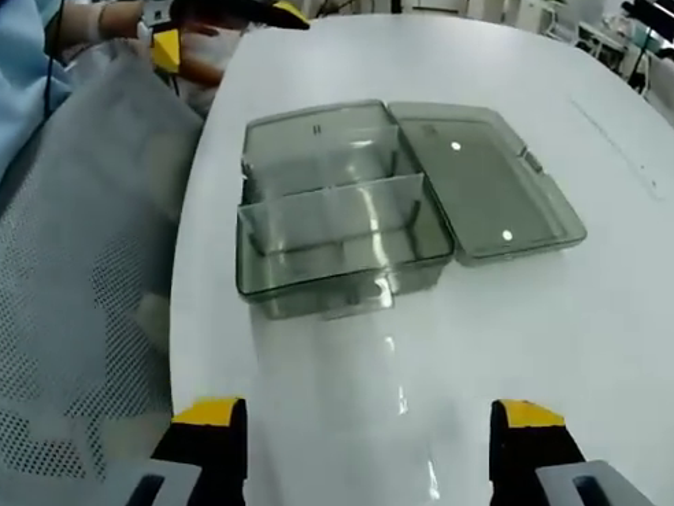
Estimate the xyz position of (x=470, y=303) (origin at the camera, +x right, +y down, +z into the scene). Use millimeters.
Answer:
(86, 32, 171)

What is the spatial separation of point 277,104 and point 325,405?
0.325 metres

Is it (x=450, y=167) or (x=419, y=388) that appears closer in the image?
(x=419, y=388)

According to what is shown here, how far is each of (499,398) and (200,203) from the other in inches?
10.93

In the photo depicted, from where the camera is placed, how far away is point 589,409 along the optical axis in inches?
4.60

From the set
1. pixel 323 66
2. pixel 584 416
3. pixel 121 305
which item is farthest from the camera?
pixel 323 66

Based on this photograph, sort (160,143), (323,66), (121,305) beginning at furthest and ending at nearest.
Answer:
1. (323,66)
2. (160,143)
3. (121,305)

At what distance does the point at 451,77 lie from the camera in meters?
0.338

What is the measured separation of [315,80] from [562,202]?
333 mm

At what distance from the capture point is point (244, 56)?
45.8 centimetres

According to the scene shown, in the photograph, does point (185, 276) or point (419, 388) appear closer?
point (419, 388)

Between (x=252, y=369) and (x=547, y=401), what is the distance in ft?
0.615

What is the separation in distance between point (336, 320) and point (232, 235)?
4.27 inches

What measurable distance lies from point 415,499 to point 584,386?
0.135 m

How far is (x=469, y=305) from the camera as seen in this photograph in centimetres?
17.0

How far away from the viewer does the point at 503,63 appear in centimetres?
38.4

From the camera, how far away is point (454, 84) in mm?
325

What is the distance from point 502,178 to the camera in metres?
0.192

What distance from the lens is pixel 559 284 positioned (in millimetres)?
168

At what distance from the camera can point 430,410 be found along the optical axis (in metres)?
0.140

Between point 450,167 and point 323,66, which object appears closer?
point 450,167

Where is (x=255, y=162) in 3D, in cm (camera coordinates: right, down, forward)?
(-5.7, -6.2, 18.9)

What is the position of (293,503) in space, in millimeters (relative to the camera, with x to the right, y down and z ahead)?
(-30, 140, 118)
